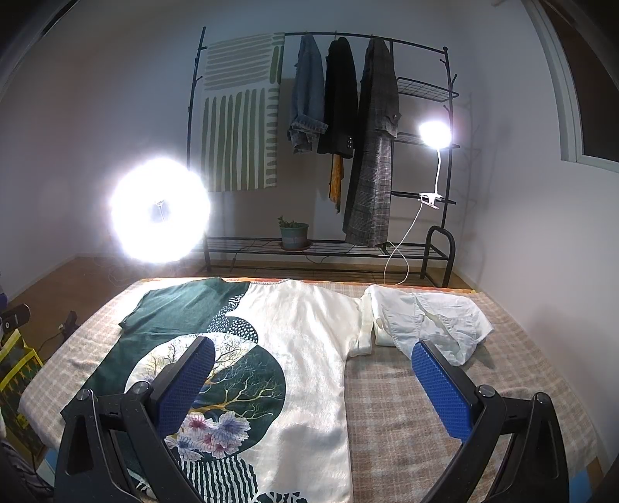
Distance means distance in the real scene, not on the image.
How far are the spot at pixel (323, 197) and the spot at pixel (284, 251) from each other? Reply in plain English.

The Euclidean distance from the spot at pixel (323, 197) to the spot at pixel (284, 251) measures 0.528 m.

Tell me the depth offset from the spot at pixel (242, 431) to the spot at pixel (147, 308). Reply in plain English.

Behind the spot at pixel (242, 431), at a greater camera distance, sits the spot at pixel (147, 308), by 0.235 m.

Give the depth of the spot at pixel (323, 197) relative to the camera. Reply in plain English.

In camera coordinates, the spot at pixel (323, 197) has a depth of 1.512 m.

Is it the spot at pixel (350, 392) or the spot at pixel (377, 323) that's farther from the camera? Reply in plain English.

Between the spot at pixel (350, 392) and the spot at pixel (377, 323), the object deeper in the scene is the spot at pixel (377, 323).

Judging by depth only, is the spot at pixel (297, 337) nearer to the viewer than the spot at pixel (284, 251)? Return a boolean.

true

